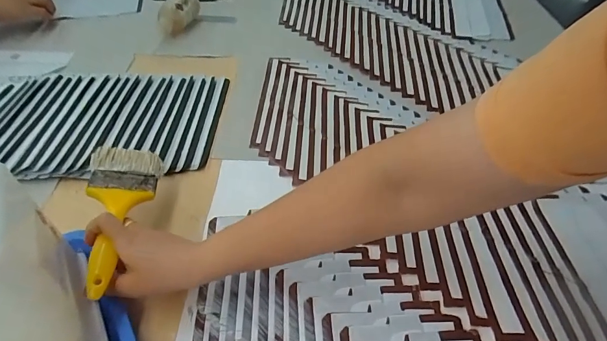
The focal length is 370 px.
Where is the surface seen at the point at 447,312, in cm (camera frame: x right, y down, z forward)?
(15.0, 14.8, 38.3)

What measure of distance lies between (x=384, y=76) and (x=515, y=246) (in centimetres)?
37.7

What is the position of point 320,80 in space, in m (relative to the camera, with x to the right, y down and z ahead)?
(0.030, -0.164, 0.672)

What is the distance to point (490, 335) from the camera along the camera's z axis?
1.200 feet

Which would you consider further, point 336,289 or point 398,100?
point 398,100

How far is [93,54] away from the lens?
89.2 centimetres

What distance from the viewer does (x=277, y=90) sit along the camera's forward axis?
0.653 m

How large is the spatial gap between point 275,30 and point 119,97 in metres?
0.355

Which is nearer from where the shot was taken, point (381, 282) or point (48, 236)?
point (48, 236)

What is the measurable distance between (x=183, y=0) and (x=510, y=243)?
0.777 m

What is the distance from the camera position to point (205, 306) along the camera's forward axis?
39.0 centimetres

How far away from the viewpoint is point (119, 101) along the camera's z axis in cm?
63.4

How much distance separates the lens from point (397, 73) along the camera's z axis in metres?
0.679

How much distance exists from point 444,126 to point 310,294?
0.222 meters

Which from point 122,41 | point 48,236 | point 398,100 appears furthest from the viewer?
point 122,41

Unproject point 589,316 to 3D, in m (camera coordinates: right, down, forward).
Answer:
(0.290, 0.148, 0.374)

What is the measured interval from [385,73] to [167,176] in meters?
0.422

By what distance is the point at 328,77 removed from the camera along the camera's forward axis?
0.685 metres

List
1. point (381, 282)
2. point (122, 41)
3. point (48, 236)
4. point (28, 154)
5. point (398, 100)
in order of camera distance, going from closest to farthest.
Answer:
point (48, 236), point (381, 282), point (28, 154), point (398, 100), point (122, 41)

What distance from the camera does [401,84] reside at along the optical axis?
66.0cm

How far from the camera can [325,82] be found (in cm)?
66.8

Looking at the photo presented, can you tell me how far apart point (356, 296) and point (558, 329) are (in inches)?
7.87

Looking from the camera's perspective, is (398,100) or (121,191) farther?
(398,100)
